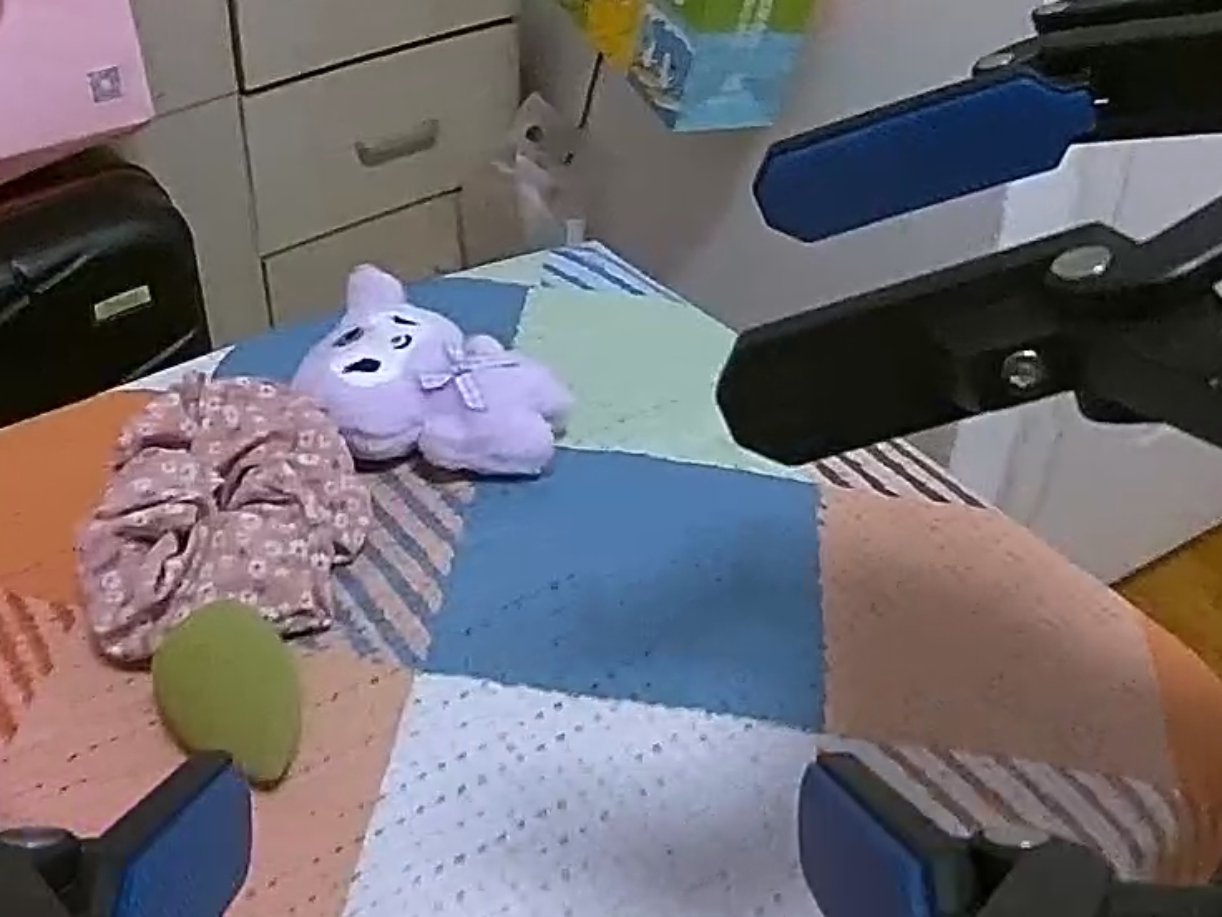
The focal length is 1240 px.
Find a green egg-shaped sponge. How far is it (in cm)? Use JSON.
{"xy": [226, 691], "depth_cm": 33.6}
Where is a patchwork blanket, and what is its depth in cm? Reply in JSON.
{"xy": [600, 858], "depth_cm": 32.6}
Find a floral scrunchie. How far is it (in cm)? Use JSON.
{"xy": [218, 525], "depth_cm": 38.5}
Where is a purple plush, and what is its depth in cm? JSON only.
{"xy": [434, 376], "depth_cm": 44.7}
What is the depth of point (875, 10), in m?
0.902
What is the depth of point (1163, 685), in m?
0.370
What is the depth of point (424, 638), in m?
0.393
